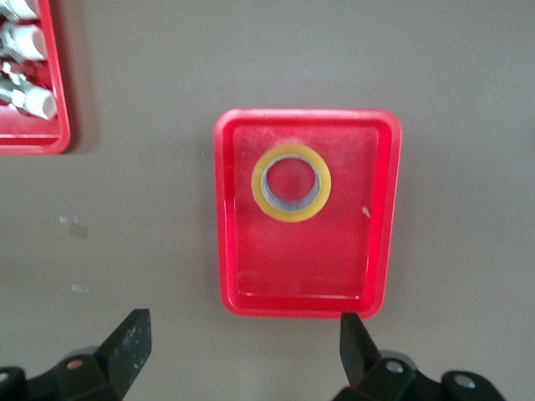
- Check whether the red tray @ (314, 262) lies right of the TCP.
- yes
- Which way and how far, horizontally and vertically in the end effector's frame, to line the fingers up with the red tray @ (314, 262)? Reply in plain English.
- Aligning the claw with the red tray @ (314, 262) in the gripper's own frame takes 8.9 centimetres to the right and 8.4 centimetres down.
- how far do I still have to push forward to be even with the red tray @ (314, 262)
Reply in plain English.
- The red tray @ (314, 262) lies ahead of the gripper tips, along the gripper axis, by 36.6 centimetres.
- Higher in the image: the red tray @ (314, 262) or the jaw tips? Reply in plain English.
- In the image, the red tray @ (314, 262) appears higher than the jaw tips.
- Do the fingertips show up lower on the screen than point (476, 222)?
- Yes.
